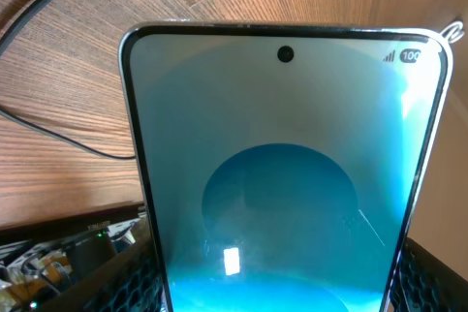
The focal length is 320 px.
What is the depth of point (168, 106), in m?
0.069
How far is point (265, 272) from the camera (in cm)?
9.1
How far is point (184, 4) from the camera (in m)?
0.206
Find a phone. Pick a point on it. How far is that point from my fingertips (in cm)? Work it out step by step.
Where the fingertips would meet: at (274, 253), depth ≈ 9.5 cm
Phone: at (284, 113), depth ≈ 7.0 cm
Forward = object depth − fingertip depth = 7.0 − 9.5 = -2.5 cm
Right of the fingertips ≈ 0.2 cm
Down from the fingertips ≈ -4.0 cm
Distance = √(forward² + right² + down²) = √((-2.5)² + 0.2² + (-4.0)²) = 4.7 cm
